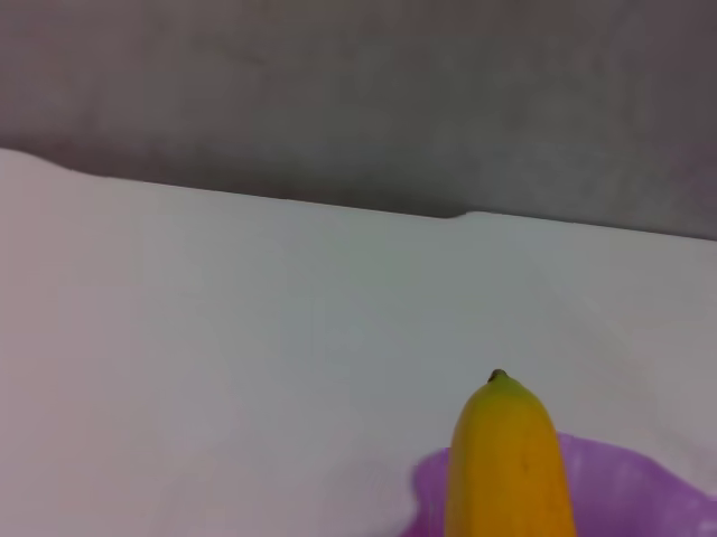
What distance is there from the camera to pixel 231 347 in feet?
1.17

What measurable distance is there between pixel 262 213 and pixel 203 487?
238 mm

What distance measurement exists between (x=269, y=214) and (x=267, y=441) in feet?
0.69

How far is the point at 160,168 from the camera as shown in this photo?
1.648 feet

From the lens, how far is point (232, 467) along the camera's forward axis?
293 millimetres

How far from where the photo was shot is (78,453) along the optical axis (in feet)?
0.91

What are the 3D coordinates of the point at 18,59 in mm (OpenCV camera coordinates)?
(-206, -132, 428)

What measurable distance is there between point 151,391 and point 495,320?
0.23 meters

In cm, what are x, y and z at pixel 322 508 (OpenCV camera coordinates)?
(-1.2, 9.9, 28.7)

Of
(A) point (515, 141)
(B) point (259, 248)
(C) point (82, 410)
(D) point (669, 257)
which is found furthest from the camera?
(D) point (669, 257)

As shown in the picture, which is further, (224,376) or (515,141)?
(515,141)

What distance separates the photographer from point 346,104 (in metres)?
0.50

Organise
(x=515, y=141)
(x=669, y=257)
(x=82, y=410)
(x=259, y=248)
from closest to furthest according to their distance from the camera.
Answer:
(x=82, y=410), (x=259, y=248), (x=515, y=141), (x=669, y=257)

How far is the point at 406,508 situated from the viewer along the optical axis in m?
0.30

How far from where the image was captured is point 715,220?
65.9cm

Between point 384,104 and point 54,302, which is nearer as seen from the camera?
point 54,302

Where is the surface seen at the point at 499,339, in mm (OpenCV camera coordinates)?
(94, 43, 435)

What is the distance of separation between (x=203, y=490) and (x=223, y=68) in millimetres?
295

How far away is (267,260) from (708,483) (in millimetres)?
283

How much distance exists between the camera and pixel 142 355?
1.095ft

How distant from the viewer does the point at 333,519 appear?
284 mm

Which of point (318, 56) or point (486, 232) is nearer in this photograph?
point (318, 56)

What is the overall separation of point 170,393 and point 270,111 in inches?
9.70
